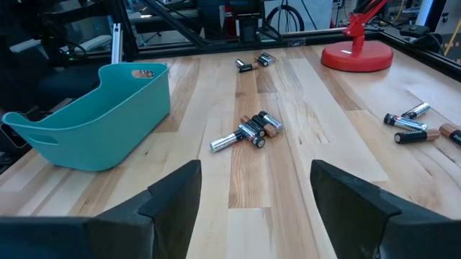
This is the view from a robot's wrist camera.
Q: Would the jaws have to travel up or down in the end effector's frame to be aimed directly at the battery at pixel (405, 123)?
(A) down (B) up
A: (A) down
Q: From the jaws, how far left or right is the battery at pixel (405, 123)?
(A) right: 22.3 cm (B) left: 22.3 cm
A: (A) right: 22.3 cm
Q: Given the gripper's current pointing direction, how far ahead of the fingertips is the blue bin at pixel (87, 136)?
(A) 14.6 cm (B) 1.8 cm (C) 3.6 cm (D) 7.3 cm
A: (A) 14.6 cm
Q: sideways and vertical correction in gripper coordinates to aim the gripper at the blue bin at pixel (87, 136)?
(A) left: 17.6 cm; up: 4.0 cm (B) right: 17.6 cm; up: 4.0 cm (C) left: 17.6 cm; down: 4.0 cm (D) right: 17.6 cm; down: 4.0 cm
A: (C) left: 17.6 cm; down: 4.0 cm
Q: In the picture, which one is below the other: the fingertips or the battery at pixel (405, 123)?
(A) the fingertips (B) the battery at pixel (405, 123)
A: (A) the fingertips
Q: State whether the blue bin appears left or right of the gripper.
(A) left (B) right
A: (A) left
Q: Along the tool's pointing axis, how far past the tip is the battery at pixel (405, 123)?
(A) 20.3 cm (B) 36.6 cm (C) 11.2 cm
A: (A) 20.3 cm
